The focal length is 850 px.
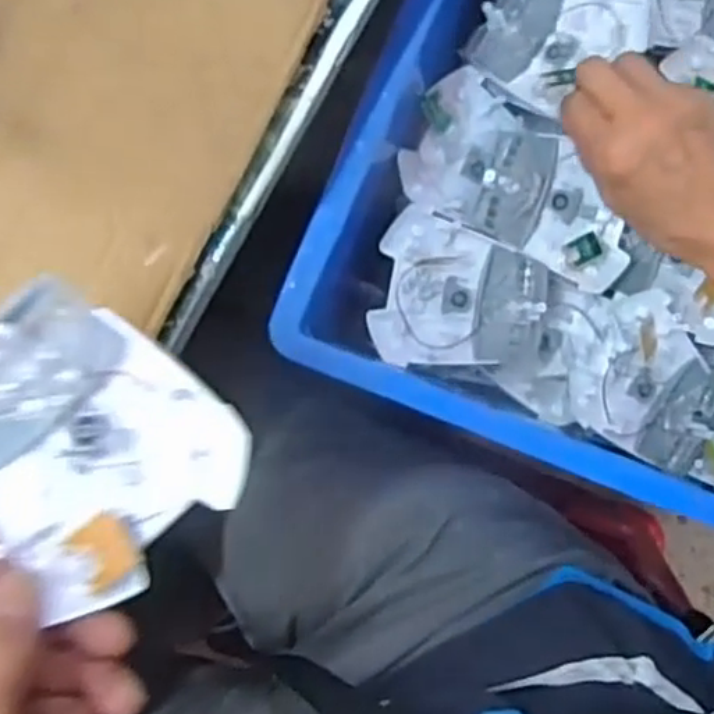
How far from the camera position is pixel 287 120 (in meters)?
0.425

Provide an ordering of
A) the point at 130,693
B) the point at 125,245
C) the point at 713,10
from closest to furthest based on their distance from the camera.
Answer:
the point at 130,693, the point at 125,245, the point at 713,10

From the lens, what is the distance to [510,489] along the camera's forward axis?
22.95 inches

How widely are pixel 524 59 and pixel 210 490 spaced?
360mm

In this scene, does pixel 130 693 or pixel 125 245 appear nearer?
pixel 130 693

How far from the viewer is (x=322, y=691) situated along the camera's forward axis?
1.648ft

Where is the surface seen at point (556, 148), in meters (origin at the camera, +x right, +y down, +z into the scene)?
(0.136, -0.141, 0.551)

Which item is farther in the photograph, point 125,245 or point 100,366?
point 125,245

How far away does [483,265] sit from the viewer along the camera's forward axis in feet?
1.826

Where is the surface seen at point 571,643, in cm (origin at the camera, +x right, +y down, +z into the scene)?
(12.1, 15.7, 47.4)

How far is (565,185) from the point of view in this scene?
1.822ft

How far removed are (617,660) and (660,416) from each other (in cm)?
15.7

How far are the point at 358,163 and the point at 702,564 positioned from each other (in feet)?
2.850

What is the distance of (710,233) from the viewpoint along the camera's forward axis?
0.427 meters

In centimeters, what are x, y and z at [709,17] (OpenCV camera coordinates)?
(24.8, -24.0, 54.8)

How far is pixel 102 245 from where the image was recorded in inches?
16.67

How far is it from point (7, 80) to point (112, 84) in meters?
0.047

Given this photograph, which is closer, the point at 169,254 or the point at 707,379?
the point at 169,254

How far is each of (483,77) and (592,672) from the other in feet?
1.223

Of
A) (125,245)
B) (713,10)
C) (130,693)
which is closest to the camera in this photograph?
(130,693)

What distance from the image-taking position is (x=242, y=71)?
1.367 ft

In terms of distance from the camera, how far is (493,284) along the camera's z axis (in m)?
0.554

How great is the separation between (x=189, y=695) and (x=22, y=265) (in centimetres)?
33.1
